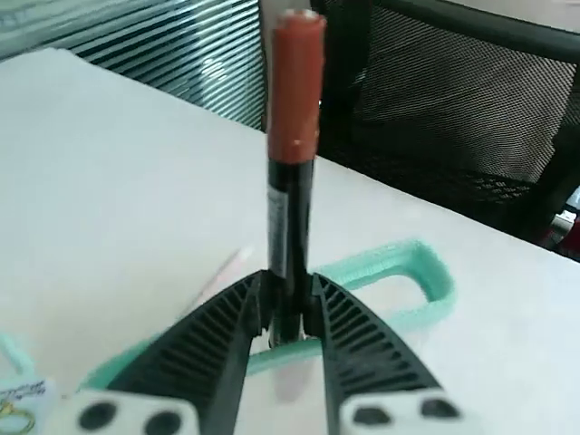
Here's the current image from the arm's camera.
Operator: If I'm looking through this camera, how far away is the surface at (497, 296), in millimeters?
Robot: 387 millimeters
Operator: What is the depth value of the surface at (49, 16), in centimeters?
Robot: 67.7 centimeters
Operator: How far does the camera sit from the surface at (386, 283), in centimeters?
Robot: 38.5 centimeters
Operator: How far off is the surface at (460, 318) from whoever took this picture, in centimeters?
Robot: 36.7 centimeters
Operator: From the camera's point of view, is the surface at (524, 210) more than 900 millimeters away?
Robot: nope
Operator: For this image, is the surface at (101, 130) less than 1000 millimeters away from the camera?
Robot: yep
